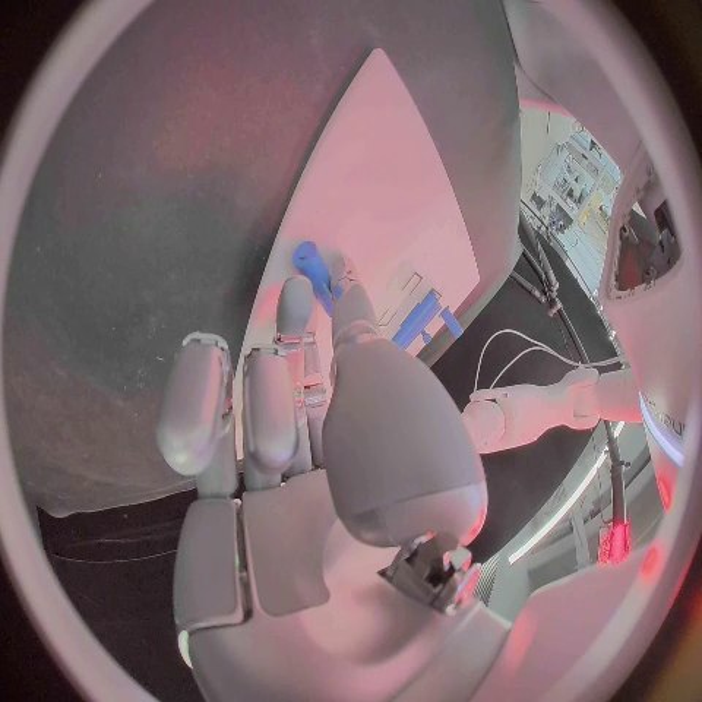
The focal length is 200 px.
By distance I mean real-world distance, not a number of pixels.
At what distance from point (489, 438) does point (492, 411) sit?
0.044 m

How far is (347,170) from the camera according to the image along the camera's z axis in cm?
8.5

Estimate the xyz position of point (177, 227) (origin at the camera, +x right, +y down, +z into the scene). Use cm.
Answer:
(-7.2, -4.2, 6.1)

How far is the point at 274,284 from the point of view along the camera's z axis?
0.364 ft

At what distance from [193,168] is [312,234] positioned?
0.214ft

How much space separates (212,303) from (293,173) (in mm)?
71

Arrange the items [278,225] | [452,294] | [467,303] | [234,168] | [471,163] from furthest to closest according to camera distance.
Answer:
[467,303], [452,294], [471,163], [278,225], [234,168]

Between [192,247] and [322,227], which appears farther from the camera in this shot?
[322,227]

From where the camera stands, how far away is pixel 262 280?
105 mm

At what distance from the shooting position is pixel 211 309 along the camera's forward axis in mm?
99

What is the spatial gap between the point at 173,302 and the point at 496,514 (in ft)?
4.391

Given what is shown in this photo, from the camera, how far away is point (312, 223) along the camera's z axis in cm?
9.7

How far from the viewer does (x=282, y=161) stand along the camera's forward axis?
2.75 inches

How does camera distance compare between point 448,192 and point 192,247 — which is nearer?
point 192,247

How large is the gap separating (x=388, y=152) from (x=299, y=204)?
55 mm

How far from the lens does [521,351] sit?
1.812ft

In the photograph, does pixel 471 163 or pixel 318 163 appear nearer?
pixel 318 163

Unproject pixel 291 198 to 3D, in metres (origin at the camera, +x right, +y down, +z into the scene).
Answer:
(-0.025, -0.059, 0.083)

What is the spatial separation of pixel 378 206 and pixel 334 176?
0.037 metres

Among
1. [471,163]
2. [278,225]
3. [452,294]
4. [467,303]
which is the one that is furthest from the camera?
[467,303]

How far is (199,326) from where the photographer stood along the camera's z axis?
0.331ft

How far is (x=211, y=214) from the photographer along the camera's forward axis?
67 millimetres

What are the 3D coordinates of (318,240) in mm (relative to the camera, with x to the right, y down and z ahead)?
(-15, -50, 106)
